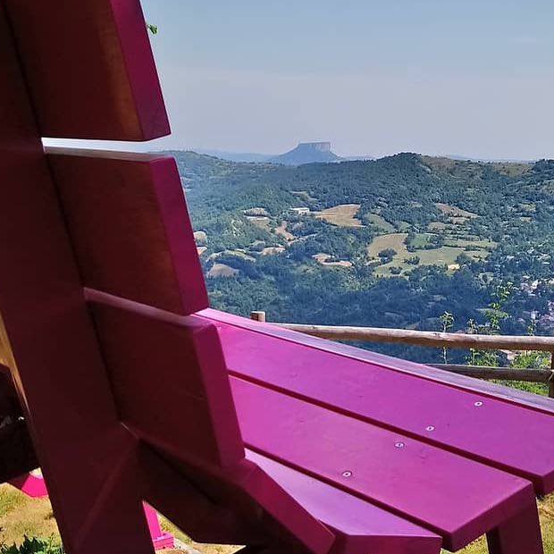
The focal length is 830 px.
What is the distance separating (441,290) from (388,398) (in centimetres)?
5440

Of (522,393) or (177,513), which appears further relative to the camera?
(522,393)

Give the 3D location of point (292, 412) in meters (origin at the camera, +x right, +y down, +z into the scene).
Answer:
(0.03, 0.28, 1.75)

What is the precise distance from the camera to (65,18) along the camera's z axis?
895mm

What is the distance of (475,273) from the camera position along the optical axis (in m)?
57.4

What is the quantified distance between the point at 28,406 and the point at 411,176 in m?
67.6

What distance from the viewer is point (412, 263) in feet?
194

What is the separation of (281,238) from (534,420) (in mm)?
58679

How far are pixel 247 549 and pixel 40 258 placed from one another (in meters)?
0.65

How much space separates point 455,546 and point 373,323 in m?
48.5

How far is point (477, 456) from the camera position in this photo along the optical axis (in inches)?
58.2

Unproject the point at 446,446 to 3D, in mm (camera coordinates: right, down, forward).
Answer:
(312, 310, 1529)

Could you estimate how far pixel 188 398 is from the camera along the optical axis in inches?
40.4

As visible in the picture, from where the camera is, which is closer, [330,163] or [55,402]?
[55,402]

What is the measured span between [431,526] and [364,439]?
36 centimetres

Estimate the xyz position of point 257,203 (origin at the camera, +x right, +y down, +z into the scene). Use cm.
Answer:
(-145, -566, 6328)

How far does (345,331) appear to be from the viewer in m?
5.14

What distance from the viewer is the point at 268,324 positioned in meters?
2.63

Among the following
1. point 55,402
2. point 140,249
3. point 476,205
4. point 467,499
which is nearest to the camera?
point 140,249

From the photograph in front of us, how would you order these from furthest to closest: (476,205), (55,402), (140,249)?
(476,205) > (55,402) > (140,249)

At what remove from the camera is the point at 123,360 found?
110cm

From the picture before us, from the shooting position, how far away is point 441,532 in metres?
1.22

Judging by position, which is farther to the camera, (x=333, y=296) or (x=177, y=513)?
(x=333, y=296)
